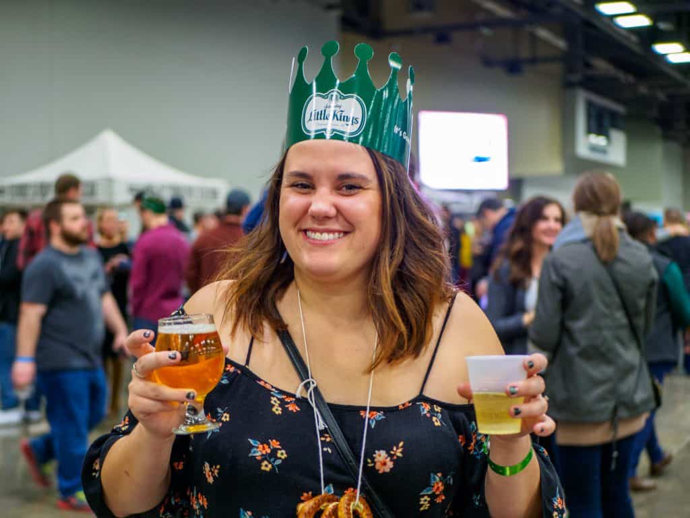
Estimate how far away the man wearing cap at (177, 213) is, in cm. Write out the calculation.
Endpoints: (176, 196), (184, 233)
Real span ≈ 38.4 cm
Span in pixels = √((184 - 176)² + (233 - 196)²) = 38 px
Focal length ≈ 790 px
Depth = focal length × real span / span in pixels = 790 × 38.4 / 38 = 798.3 cm
